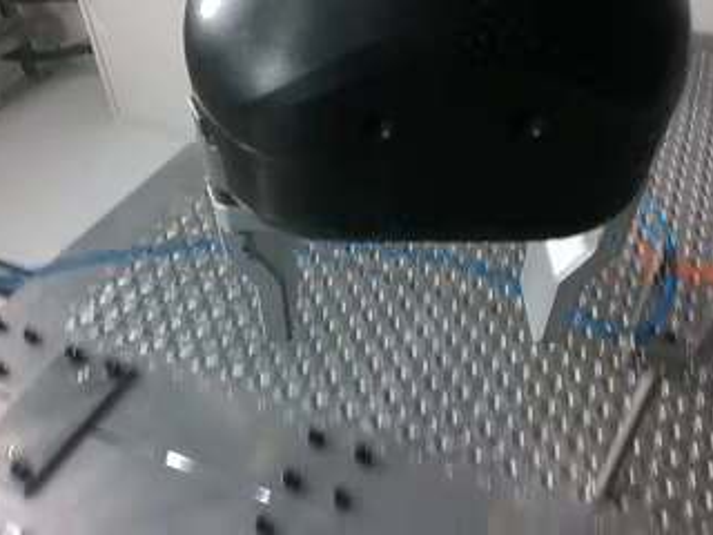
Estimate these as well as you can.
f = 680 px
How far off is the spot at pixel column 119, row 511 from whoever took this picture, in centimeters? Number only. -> 36.1
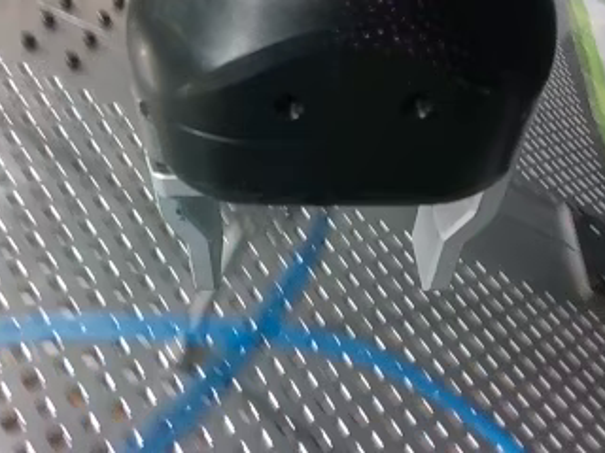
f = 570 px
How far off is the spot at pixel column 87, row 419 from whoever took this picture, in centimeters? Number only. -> 25.5
